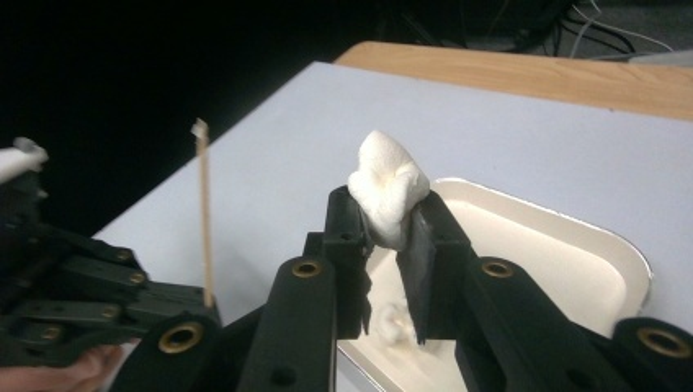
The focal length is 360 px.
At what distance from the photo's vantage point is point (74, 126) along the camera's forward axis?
2.501ft

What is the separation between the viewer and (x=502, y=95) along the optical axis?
1.127 feet

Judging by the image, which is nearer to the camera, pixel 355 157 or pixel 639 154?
pixel 639 154

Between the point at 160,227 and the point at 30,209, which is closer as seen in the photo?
the point at 30,209

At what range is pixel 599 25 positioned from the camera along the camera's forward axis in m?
1.39

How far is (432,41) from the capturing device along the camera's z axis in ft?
4.79

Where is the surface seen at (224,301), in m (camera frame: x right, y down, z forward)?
(-0.100, 0.088, 0.294)

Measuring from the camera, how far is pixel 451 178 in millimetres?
270

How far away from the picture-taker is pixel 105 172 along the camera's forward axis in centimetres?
81.5

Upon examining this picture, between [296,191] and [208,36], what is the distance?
0.76 meters

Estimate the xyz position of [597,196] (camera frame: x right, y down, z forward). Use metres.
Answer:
(0.171, 0.001, 0.240)

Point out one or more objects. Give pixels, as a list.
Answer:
- white marshmallow (386, 185)

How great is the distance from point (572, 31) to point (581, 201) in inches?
61.12

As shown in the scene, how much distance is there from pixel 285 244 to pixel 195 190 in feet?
0.58

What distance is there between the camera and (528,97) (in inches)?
12.96

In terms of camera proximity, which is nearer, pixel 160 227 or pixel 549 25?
pixel 160 227

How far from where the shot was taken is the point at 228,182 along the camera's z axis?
16.20 inches

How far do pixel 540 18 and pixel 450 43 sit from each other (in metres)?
0.33
